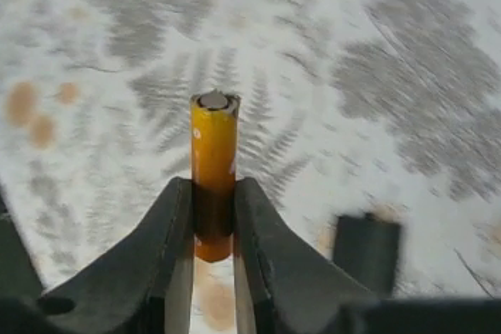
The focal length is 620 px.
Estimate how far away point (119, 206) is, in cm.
43.8
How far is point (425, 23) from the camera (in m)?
0.349
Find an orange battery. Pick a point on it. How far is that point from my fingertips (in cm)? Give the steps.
Where the fingertips would meet: at (213, 188), depth: about 14.9 cm
Orange battery: at (213, 105), depth: about 12.4 cm
Forward = object depth - fingertip depth = 12.4 - 14.9 = -2.5 cm
Right of the fingertips: about 0.0 cm
Down from the fingertips: about -2.0 cm
Distance = sqrt(forward^2 + right^2 + down^2) = sqrt((-2.5)^2 + 0.0^2 + (-2.0)^2) = 3.2 cm
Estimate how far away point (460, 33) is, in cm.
33.8
